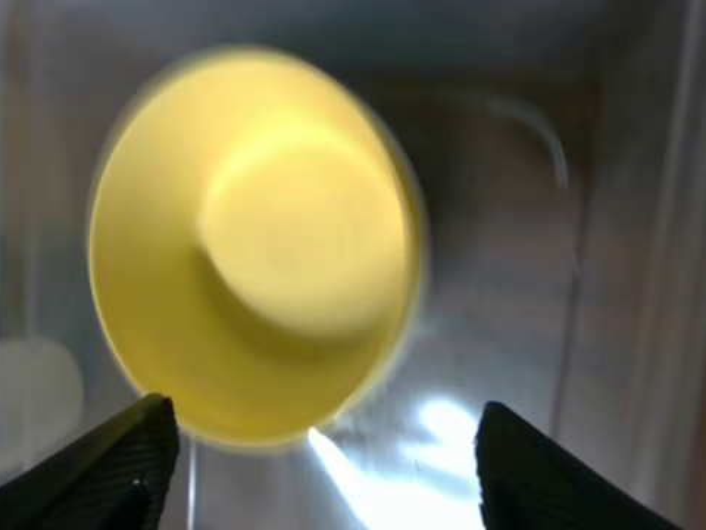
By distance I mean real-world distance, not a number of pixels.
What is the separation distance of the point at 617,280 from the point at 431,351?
6.9cm

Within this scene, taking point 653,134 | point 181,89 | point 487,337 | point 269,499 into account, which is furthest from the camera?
point 269,499

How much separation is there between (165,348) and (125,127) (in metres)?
0.075

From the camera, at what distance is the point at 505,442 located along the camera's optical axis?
8.2 centimetres

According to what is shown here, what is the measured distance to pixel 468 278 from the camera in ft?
0.599

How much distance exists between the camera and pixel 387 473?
202 millimetres

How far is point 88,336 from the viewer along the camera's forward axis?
263 millimetres

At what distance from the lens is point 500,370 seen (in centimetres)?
18.1

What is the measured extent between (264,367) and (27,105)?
0.753 feet

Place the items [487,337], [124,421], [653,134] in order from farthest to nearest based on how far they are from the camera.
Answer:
[487,337] > [653,134] > [124,421]

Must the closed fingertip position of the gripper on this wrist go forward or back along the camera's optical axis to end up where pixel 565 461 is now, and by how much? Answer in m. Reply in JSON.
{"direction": "back", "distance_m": 0.024}

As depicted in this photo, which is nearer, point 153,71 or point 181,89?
point 181,89

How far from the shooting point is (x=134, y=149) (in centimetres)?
14.5

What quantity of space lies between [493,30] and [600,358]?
121 mm

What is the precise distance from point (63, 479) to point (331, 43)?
0.179 metres

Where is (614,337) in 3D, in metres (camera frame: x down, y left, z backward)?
(0.025, -0.089, -0.168)

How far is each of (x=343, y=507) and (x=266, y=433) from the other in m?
0.095

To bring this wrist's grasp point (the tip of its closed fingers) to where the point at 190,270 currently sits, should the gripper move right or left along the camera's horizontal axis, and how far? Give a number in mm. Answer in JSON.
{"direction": "left", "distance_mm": 53}

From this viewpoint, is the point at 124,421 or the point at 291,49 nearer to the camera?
the point at 124,421

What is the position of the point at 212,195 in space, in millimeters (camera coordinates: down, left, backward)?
(-24, 47, -158)

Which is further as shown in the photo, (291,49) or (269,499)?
(269,499)

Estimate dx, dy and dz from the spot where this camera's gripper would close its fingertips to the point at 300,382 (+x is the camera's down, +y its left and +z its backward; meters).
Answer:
(0.002, 0.010, -0.055)

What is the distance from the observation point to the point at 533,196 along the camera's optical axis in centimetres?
17.2

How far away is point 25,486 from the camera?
6.3cm

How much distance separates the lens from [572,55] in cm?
16.3

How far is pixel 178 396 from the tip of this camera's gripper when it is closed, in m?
0.079

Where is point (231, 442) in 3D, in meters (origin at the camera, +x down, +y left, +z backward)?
(0.054, 0.037, -0.142)
